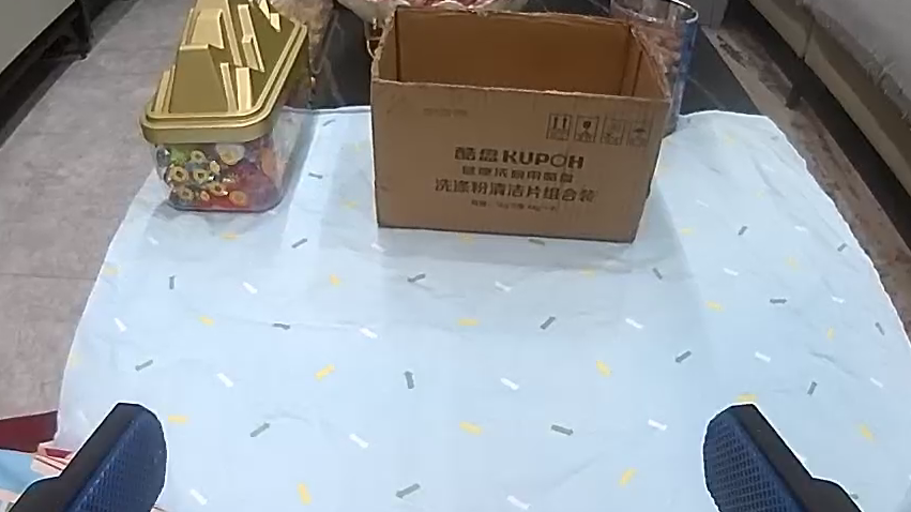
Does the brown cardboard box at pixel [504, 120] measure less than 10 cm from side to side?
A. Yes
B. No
B
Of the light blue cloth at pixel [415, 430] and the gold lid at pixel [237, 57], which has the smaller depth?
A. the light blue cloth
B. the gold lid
A
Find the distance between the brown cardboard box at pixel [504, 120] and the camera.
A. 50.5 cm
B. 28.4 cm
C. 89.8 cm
A
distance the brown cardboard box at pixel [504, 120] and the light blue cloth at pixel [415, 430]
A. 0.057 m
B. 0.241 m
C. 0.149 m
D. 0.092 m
B
